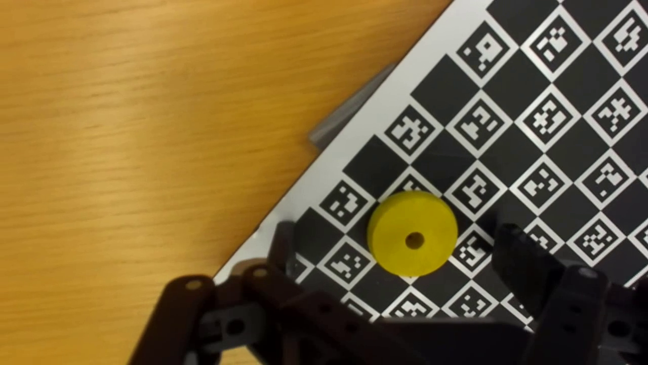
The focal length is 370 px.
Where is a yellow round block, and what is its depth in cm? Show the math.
Location: (412, 216)
Edge pixels: (371, 213), (451, 253)
Apparent size = √((451 - 371)² + (253 - 213)²) = 89 px
Real size ≈ 3.7 cm
Depth = focal length · real size / apparent size = 370 · 3.7 / 89 = 15.4 cm
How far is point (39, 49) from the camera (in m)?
0.16
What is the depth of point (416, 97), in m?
0.14
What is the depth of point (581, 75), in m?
0.15
